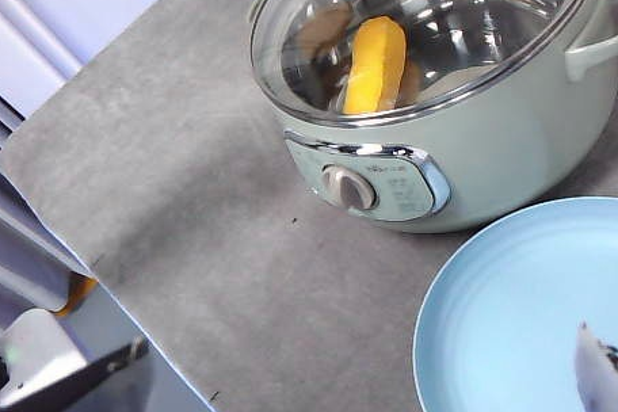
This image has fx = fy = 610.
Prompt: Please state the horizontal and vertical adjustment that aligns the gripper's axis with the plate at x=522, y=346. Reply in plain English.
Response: The sideways and vertical offset from the gripper's axis to the plate at x=522, y=346 is 96mm to the right and 130mm down.

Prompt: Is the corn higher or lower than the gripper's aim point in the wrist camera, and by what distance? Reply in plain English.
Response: 26mm up.

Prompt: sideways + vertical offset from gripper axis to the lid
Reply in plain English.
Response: Jog 48mm to the right and 65mm up.

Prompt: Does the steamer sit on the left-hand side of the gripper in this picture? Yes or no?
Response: No

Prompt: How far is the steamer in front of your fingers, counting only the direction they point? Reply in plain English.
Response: Something like 235mm.

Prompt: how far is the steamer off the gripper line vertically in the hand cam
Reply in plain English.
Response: Shift 10mm up to line up.

